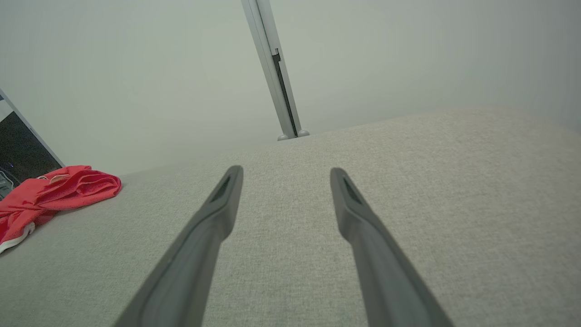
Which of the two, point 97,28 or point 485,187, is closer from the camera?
point 485,187

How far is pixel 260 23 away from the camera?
23.50 inches

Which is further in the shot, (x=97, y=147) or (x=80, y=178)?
(x=97, y=147)

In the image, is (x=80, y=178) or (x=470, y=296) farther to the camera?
(x=80, y=178)

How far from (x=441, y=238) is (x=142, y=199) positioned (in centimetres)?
43.7

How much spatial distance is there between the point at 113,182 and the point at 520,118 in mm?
741

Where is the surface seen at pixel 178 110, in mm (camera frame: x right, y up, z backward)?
(-373, 167, -747)

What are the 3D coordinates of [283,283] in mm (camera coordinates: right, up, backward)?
(-5, -108, -195)

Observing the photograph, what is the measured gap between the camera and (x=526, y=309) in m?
0.138

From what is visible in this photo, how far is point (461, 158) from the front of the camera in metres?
0.271

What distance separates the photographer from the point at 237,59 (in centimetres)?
64.3

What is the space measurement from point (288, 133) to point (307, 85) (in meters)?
0.172

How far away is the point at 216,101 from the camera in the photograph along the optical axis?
2.355ft

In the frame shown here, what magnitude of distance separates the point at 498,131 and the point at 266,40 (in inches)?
22.03

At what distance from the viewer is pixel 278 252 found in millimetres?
220

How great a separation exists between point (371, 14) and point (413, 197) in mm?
523

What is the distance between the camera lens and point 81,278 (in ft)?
0.855

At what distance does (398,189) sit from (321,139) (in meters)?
0.193

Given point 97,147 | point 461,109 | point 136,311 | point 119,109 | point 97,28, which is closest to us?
point 136,311

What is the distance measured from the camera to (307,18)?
0.576 metres

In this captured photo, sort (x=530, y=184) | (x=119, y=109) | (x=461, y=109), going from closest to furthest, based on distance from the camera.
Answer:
(x=530, y=184) < (x=461, y=109) < (x=119, y=109)

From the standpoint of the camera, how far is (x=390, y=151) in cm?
31.9

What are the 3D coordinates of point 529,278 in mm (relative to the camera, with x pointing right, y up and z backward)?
(176, -87, -151)
